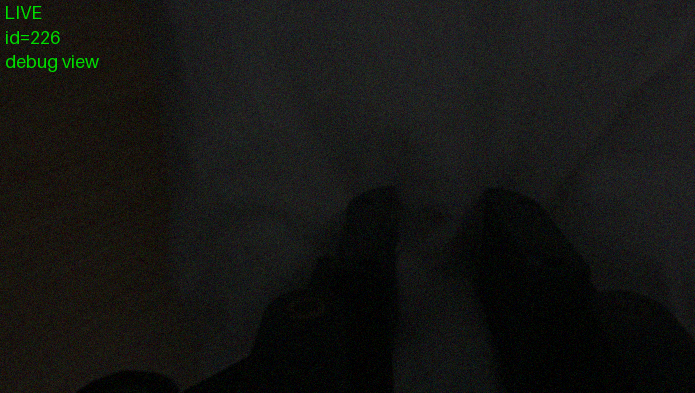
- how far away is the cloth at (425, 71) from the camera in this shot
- 118 millimeters or so.
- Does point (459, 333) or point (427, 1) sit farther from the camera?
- Point (427, 1) is farther.
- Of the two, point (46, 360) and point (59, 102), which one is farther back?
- My answer is point (59, 102).
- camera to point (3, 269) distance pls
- Its depth is about 159 millimeters.
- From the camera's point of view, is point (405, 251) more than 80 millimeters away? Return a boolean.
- True
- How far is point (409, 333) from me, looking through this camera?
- Depth: 103 millimeters.
